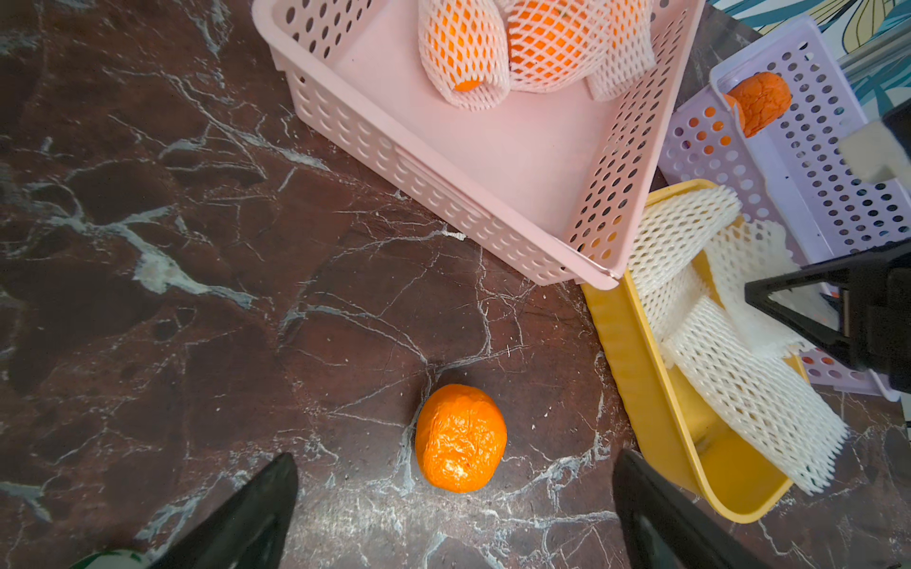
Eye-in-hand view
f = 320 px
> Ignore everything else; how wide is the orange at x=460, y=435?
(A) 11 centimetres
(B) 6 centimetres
(B) 6 centimetres
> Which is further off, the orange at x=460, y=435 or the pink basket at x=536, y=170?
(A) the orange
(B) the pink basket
(B) the pink basket
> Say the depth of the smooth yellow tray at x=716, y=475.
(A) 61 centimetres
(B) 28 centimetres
(B) 28 centimetres
